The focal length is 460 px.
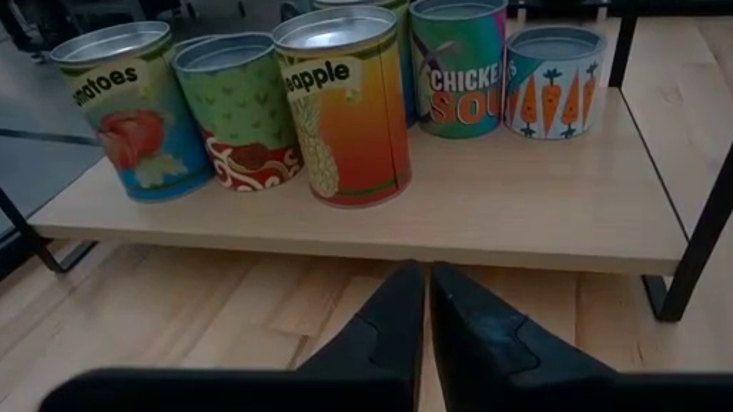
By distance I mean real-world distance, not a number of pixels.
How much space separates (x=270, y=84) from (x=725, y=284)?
287mm

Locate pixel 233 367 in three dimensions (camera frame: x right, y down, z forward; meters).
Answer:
(-0.072, 0.088, 0.255)

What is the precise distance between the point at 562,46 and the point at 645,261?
0.16 meters

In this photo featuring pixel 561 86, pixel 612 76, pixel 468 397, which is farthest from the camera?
pixel 612 76

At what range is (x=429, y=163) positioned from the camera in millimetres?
310

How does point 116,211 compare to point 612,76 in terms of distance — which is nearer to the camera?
point 116,211

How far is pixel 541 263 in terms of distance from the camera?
231 mm

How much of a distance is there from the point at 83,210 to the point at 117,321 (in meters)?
0.09

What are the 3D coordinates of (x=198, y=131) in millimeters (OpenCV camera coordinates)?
(-111, -49, 312)

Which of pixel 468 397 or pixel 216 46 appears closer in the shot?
pixel 468 397

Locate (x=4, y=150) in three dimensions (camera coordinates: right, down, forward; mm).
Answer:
(-1729, -267, 2286)

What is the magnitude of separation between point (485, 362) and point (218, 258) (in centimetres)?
28.9

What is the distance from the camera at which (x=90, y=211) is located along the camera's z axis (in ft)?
1.07

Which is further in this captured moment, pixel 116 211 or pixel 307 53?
pixel 116 211

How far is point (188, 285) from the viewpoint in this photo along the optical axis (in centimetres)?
31.3

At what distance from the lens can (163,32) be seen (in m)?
0.29

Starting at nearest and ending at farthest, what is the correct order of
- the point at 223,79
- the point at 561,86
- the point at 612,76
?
the point at 223,79 → the point at 561,86 → the point at 612,76

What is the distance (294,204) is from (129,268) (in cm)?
13.8

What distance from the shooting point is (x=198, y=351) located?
0.879ft

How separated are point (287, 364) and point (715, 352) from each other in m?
0.22

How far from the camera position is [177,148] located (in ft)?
1.00

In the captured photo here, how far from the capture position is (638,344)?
22.8 cm

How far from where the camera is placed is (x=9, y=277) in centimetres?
34.7
